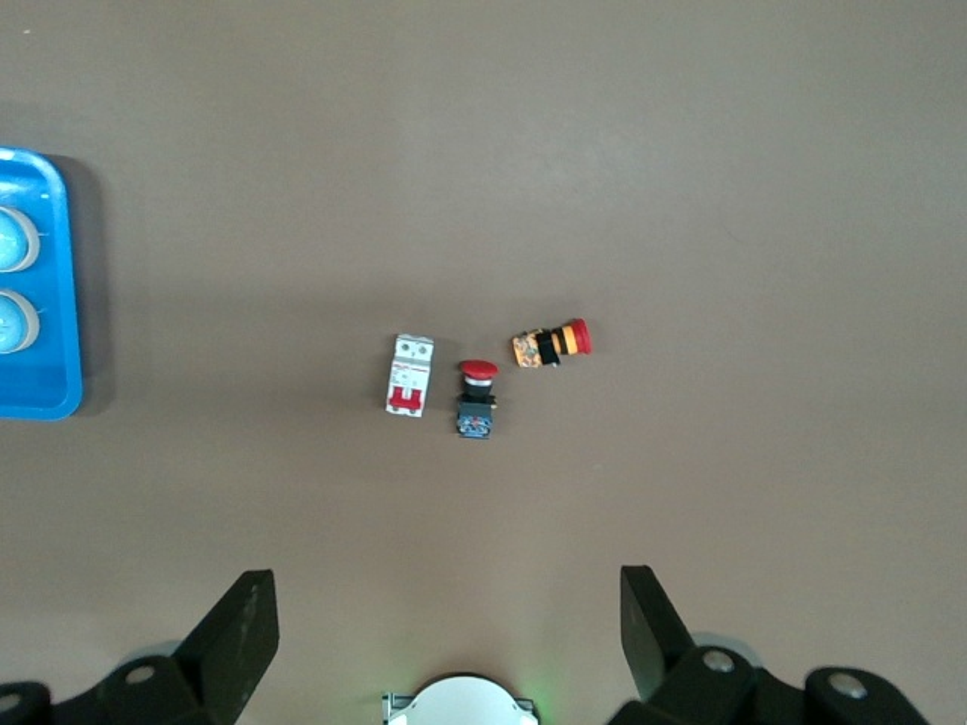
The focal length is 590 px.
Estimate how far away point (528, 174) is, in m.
0.575
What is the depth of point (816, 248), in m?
0.603
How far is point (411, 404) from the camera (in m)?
0.560
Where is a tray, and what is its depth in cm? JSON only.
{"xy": [46, 407], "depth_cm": 59.0}
